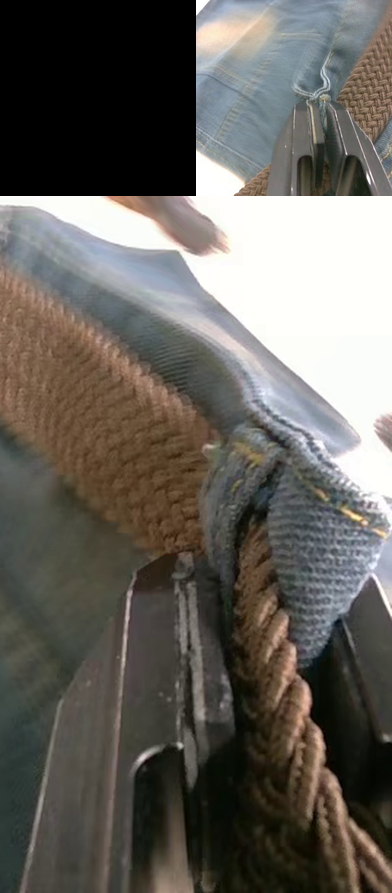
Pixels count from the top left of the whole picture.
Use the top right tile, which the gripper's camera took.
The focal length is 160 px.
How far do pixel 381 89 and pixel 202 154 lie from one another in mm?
166

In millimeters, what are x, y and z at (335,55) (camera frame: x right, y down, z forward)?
(34, -34, 127)

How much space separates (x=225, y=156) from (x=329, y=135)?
0.113 meters

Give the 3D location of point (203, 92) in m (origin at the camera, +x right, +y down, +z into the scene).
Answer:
(-0.115, -0.006, 0.211)

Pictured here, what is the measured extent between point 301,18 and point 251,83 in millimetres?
107

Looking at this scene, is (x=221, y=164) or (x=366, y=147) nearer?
(x=366, y=147)

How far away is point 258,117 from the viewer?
156 mm

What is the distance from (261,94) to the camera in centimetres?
16.8

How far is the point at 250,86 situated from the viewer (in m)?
0.181

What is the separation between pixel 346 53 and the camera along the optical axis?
4.85 inches

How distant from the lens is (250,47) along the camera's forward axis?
218 mm

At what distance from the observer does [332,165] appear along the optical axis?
0.217 ft

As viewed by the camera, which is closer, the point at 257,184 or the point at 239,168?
the point at 257,184

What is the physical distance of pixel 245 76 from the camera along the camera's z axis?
0.193m

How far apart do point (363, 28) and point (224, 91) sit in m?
0.161

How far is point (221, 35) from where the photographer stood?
0.884ft

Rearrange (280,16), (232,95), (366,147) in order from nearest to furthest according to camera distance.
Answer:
(366,147) < (232,95) < (280,16)

